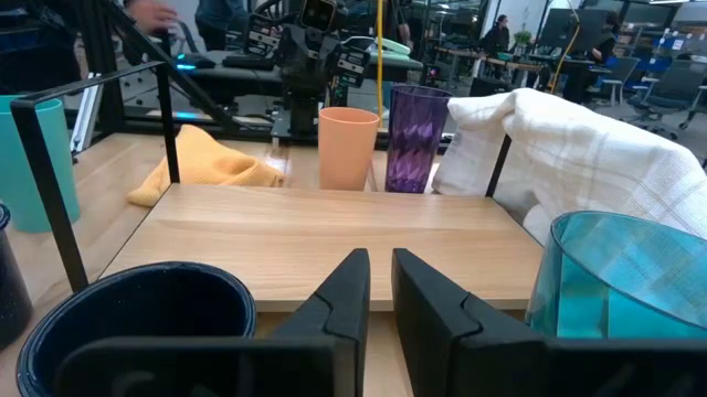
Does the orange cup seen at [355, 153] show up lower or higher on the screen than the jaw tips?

higher

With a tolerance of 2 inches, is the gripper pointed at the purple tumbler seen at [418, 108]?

no

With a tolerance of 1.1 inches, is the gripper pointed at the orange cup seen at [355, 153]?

no

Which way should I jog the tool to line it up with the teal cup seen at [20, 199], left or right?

left

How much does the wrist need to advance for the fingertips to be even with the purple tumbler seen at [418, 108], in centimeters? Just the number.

40.5

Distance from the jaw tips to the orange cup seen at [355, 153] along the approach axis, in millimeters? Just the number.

340

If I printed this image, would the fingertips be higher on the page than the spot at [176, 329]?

yes

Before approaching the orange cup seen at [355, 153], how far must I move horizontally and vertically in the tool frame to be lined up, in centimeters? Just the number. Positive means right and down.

-0.5, 4.5

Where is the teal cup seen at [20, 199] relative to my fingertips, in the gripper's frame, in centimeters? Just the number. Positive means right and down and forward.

-34.5, 6.8, 24.1

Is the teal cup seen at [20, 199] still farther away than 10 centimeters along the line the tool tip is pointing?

yes

